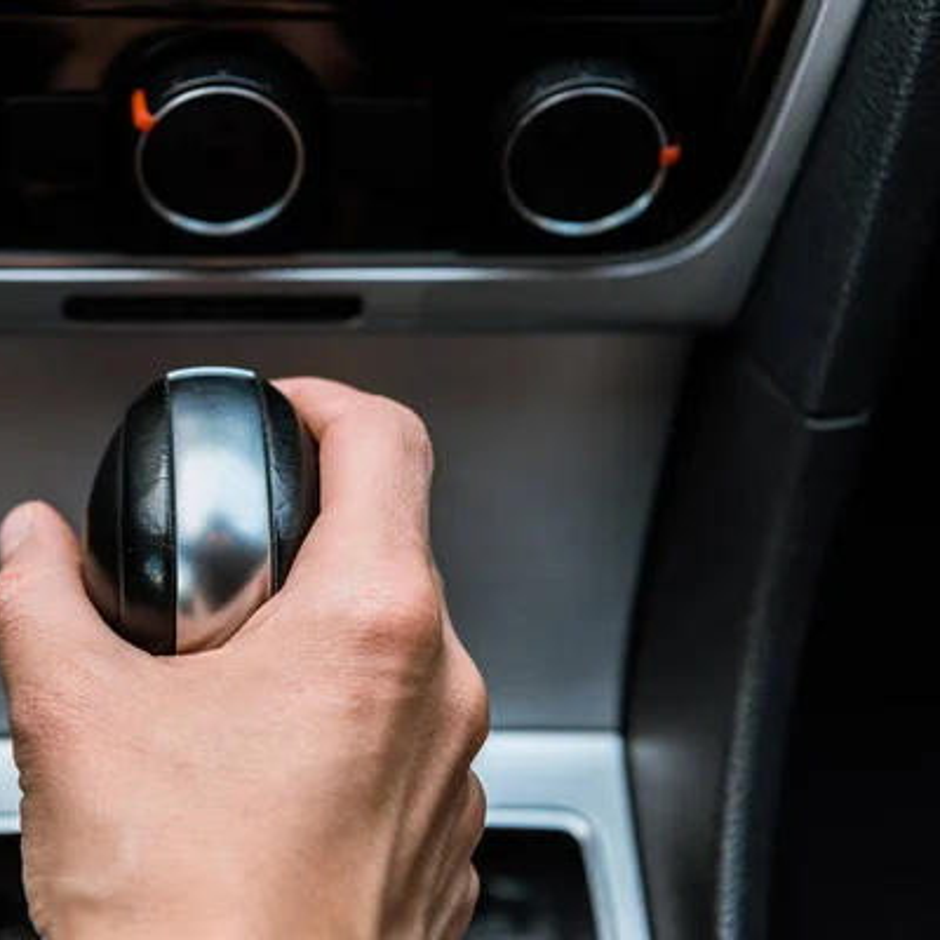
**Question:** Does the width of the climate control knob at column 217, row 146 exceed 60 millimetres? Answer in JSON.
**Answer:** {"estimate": false}

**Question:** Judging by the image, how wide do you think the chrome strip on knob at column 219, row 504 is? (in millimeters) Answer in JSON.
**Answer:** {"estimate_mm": 20}

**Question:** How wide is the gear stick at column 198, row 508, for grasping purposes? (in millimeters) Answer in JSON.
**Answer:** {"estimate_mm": 46}

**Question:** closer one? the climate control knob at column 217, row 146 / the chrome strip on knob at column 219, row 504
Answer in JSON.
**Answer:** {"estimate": "chrome strip on knob"}

